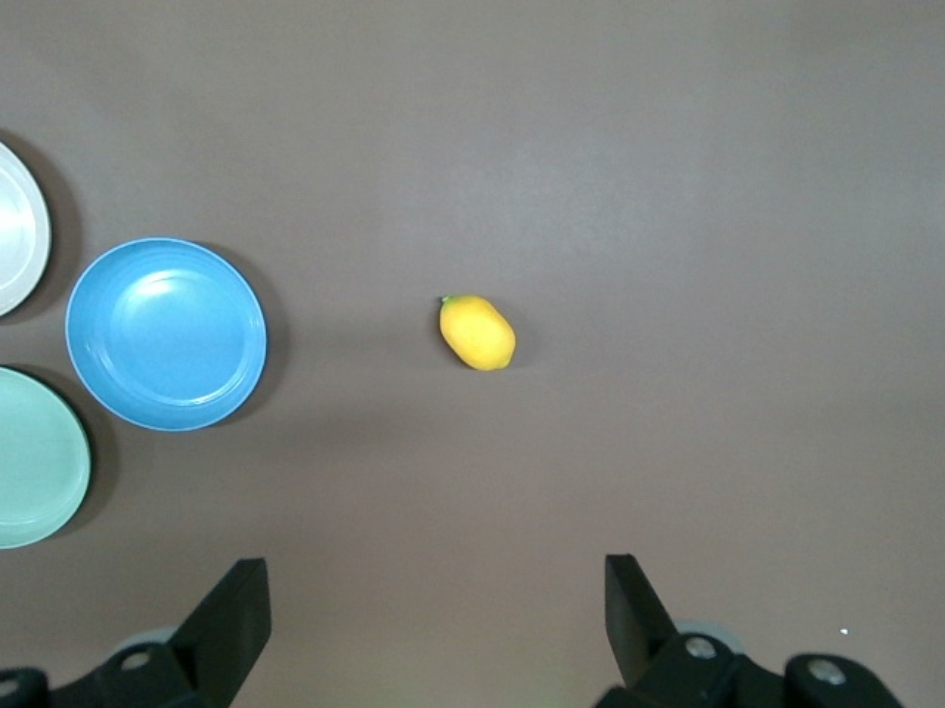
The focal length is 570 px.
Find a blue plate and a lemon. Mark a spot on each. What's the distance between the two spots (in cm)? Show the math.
Blue plate: at (166, 325), depth: about 59.6 cm
Lemon: at (477, 332), depth: about 56.8 cm
Offset in the image plane: about 32.7 cm
Depth offset = 59.6 - 56.8 = 2.8 cm
Distance = sqrt(offset in the image plane^2 + depth offset^2) = sqrt(32.7^2 + 2.8^2) = 32.8 cm
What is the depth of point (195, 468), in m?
0.632
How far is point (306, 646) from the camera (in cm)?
67.4
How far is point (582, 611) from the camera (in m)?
0.682
